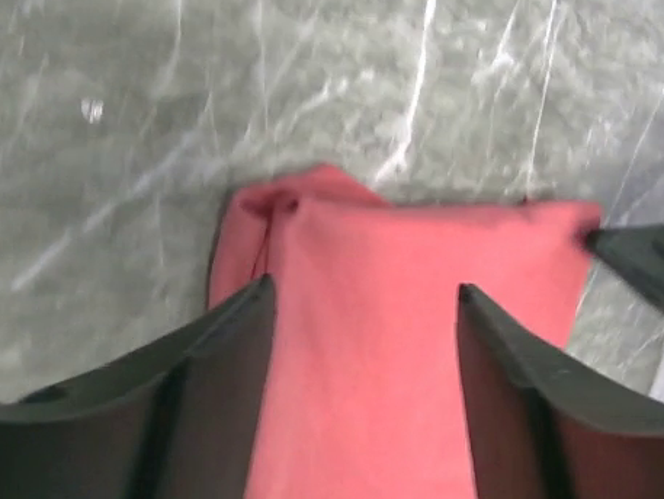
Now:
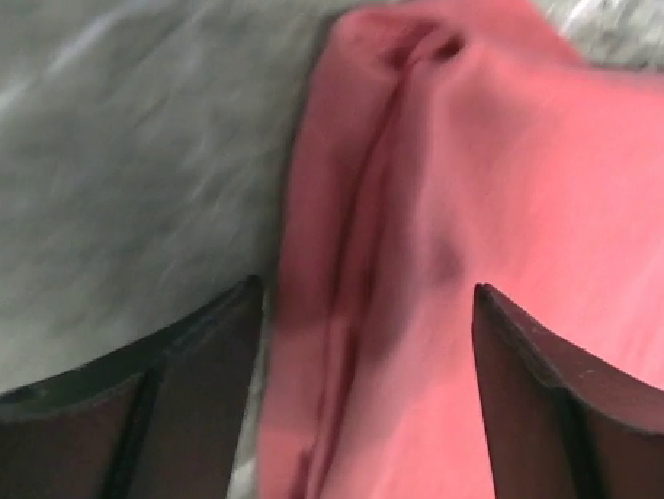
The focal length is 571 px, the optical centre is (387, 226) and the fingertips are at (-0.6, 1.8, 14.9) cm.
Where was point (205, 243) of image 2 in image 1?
[160, 322]
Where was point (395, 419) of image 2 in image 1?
[283, 435]
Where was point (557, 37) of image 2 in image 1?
[370, 191]
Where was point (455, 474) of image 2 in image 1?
[335, 490]
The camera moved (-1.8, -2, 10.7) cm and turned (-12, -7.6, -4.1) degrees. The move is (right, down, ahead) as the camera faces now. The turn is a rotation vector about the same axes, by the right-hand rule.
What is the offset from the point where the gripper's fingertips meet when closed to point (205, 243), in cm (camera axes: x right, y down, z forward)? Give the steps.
Match in image 1: (160, 322)
Lens distortion: small
Without the rotation = (160, 322) rotated by (12, 7.6, 4.1) degrees = (244, 187)
Parallax in y = 187 - 243 = -56 px
Pixels from centre = 187 - 226 = -39 px
Depth = (focal length · move down - pixels from centre · move ahead) / parallax = (571 · (-2) - (-39) · 10.7) / (-56) = (-1142 - (-417.3)) / (-56) = -724.7 / (-56) = 12.9 cm
Right of the camera = (x - centre x) · depth / focal length = (205 - 387) · 12.9 / 571 = -4.1 cm
Down from the camera = (y - centre y) · depth / focal length = (243 - 226) · 12.9 / 571 = 0.4 cm
From the fingertips = (right, down, depth) - fingertips = (-4.1, 0.4, 12.9) - (-0.6, 1.8, 14.9) = (-3.5, -1.4, -2.0) cm
If I closed now, would that point be between the fingertips? no
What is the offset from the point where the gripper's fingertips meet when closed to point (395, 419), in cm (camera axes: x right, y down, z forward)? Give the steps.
Match in image 1: (283, 435)
Lens distortion: small
Without the rotation = (283, 435) rotated by (12, 7.6, 4.1) degrees = (354, 300)
Parallax in y = 300 - 419 = -119 px
Pixels from centre = 300 - 226 = 74 px
Depth = (focal length · move down - pixels from centre · move ahead) / parallax = (571 · (-2) - 74 · 10.7) / (-119) = (-1142 - 791.8) / (-119) = -1933.8 / (-119) = 16.3 cm
Right of the camera = (x - centre x) · depth / focal length = (395 - 387) · 16.3 / 571 = 0.2 cm
Down from the camera = (y - centre y) · depth / focal length = (419 - 226) · 16.3 / 571 = 5.5 cm
From the fingertips = (right, down, depth) - fingertips = (0.2, 5.5, 16.3) - (-0.6, 1.8, 14.9) = (0.8, 3.7, 1.4) cm
If I closed now, would that point be between the fingertips? no
